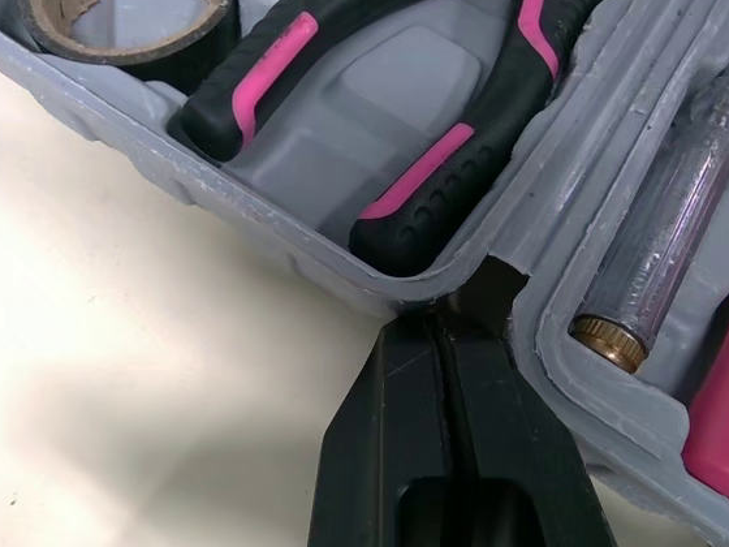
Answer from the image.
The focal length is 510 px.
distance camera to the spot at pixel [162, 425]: 9 centimetres
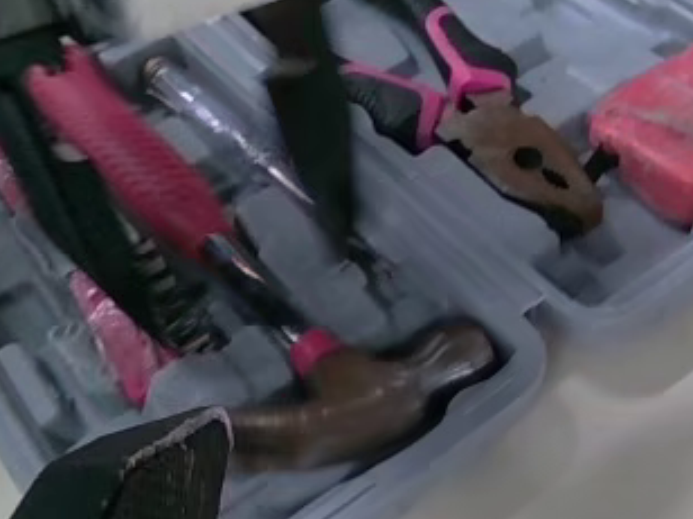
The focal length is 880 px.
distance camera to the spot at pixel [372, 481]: 20 centimetres
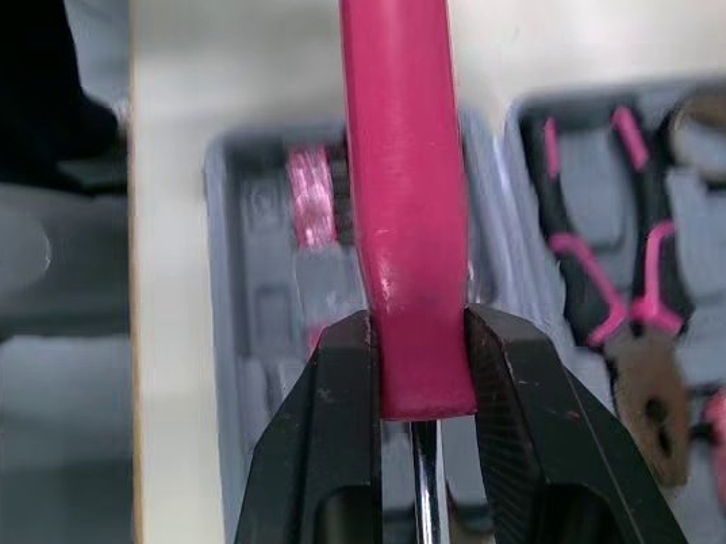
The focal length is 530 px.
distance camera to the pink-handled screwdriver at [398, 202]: 10 centimetres
